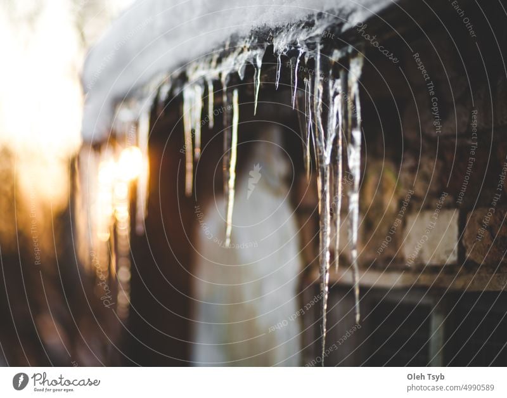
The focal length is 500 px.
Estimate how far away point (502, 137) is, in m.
1.575
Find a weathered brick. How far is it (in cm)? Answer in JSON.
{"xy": [431, 237], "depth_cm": 168.2}
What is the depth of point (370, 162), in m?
1.800
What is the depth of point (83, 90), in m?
1.893
